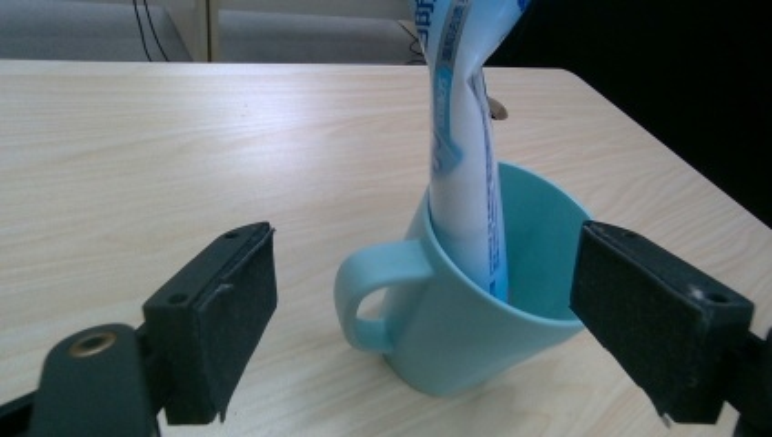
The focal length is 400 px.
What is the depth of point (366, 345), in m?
0.19
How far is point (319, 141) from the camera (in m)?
0.32
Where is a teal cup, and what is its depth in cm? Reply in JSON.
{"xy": [452, 335], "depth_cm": 15.9}
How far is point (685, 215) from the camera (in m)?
0.42
